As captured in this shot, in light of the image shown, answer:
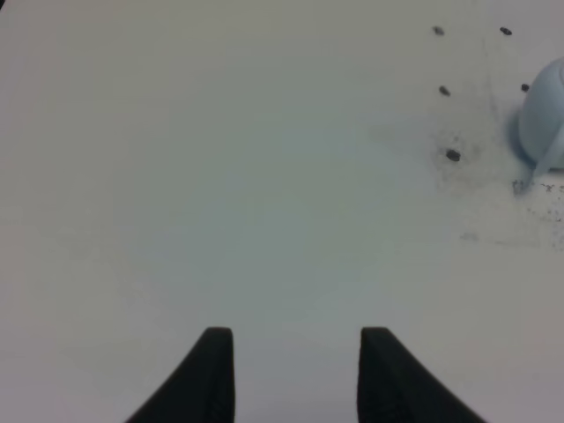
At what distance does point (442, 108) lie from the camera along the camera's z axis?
0.43 meters

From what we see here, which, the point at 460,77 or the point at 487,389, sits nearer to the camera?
the point at 487,389

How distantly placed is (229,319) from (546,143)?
0.815 feet

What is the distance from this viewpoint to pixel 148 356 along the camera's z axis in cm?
31.7

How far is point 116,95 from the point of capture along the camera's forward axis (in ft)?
1.41

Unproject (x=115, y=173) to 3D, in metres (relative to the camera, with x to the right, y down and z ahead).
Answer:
(-0.120, -0.026, 0.389)

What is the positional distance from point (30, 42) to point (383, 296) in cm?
35.8

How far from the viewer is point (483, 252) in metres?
0.37

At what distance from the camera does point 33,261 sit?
0.35 metres

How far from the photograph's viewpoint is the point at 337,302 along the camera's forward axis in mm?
341

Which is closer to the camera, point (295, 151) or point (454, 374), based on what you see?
point (454, 374)

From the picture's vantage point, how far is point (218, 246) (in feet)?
1.18

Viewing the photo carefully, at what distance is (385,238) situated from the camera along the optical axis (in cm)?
36.7

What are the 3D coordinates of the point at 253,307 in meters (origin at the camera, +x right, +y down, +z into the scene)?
(-0.018, 0.062, 0.337)

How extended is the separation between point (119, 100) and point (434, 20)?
0.29 meters

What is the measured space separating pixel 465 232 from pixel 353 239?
3.11 inches

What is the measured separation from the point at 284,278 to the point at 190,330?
0.07 metres

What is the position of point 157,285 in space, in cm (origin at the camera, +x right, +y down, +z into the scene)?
(-7.9, 4.8, 34.2)

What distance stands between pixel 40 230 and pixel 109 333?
9.2 cm

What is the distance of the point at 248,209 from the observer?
1.235 ft

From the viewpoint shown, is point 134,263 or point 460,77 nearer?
point 134,263
